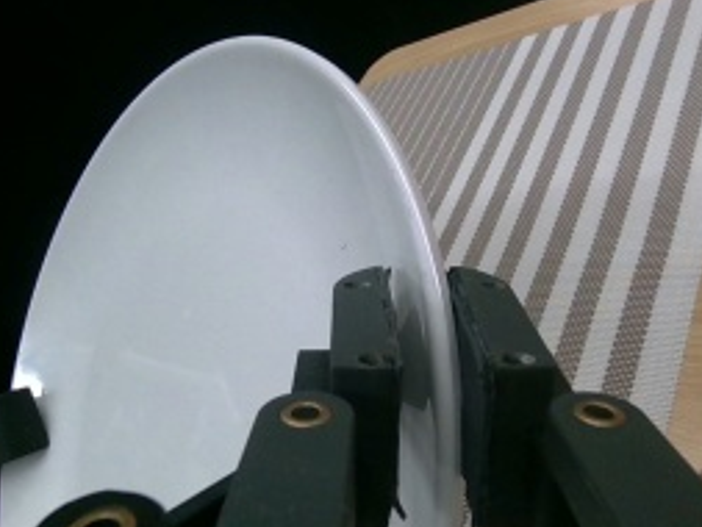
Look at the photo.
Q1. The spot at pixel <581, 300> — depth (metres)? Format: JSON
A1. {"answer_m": 0.253}

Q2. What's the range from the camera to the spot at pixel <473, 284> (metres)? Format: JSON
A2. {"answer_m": 0.093}

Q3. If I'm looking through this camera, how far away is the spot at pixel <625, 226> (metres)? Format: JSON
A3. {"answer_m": 0.264}

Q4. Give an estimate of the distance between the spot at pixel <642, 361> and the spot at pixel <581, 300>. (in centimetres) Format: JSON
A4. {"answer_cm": 4.1}

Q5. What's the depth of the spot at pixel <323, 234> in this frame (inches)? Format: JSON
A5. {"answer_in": 5.3}

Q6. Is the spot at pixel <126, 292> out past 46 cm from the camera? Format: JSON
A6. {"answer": false}

